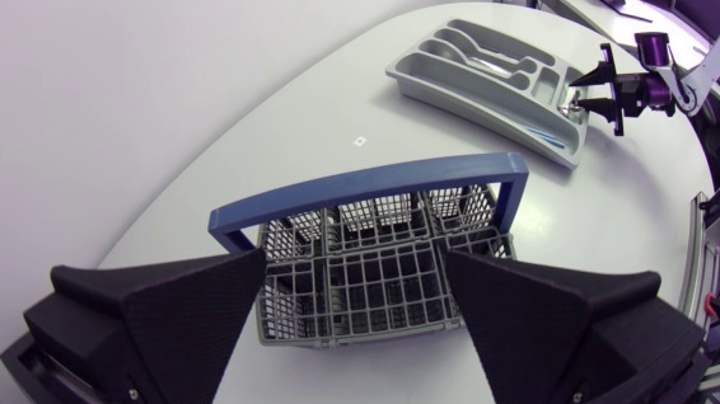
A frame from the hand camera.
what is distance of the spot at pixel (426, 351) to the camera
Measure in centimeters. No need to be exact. roughly 29 cm
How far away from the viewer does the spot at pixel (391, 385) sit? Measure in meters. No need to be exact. roughly 0.28 m
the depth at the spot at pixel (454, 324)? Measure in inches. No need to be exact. roughly 8 in
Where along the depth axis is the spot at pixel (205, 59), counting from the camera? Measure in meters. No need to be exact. roughly 0.43 m
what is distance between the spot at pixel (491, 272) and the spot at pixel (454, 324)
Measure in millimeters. roughly 141 mm
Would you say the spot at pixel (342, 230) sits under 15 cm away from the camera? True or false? false
